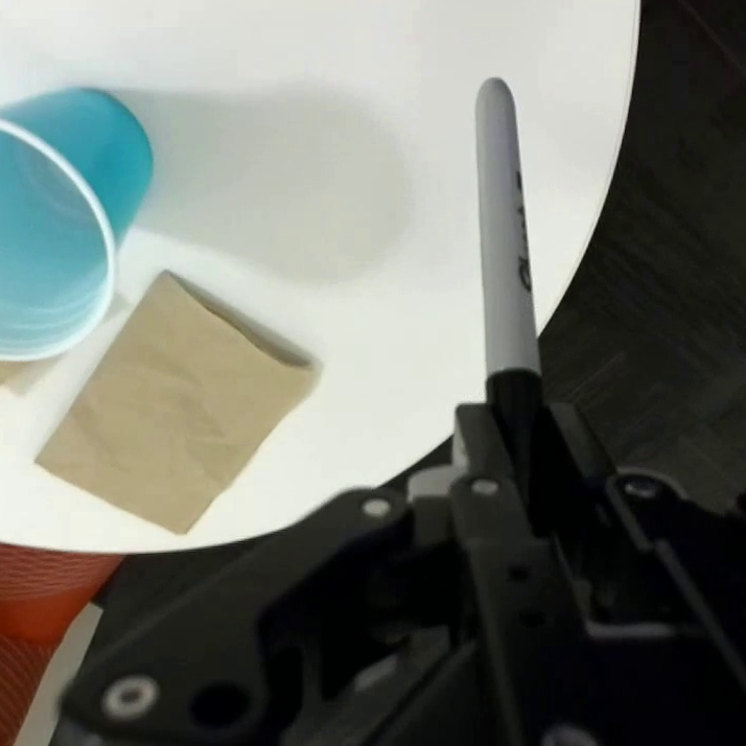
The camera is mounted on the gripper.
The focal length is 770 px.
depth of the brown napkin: 45.6cm
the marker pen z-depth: 18.4cm
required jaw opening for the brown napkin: 10.7cm
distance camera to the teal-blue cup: 34.2cm
